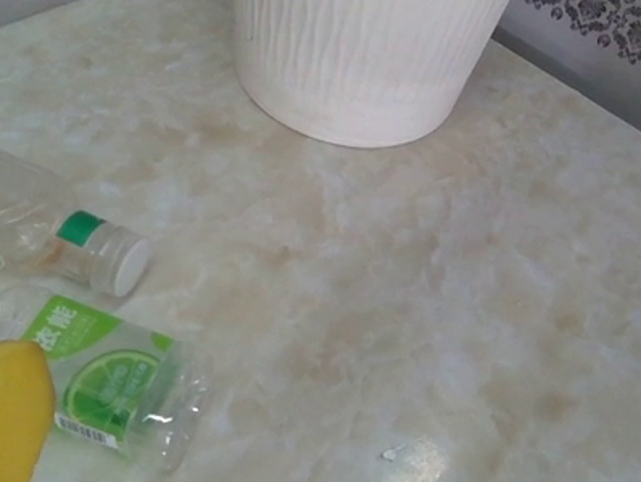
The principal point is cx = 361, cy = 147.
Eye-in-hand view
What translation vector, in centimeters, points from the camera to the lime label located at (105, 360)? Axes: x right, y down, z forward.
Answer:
(-13.3, 11.1, 32.8)
